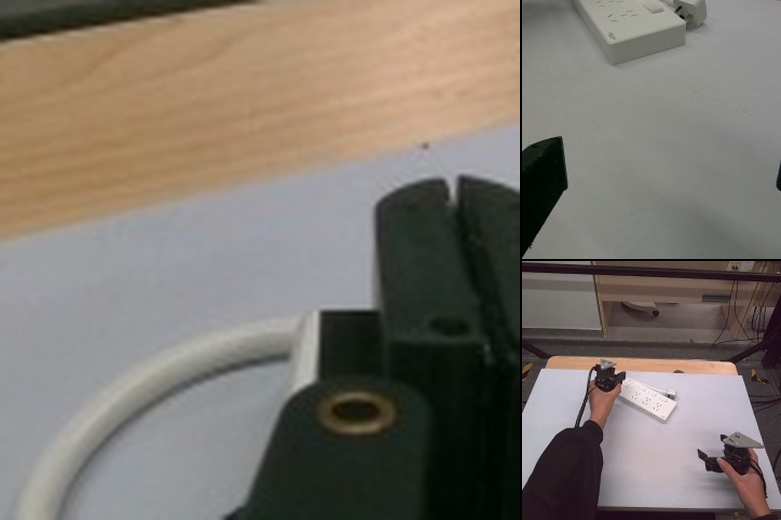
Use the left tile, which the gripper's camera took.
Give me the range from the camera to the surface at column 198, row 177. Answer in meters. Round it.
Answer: 0.26 meters.
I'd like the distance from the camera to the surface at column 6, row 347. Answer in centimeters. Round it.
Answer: 19 centimeters.
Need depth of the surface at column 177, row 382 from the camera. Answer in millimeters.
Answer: 184 millimeters.
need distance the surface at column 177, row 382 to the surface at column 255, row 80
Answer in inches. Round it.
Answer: 5 inches.
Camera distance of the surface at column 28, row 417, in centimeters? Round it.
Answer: 18 centimeters.
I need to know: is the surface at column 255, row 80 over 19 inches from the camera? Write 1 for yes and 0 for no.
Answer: 0
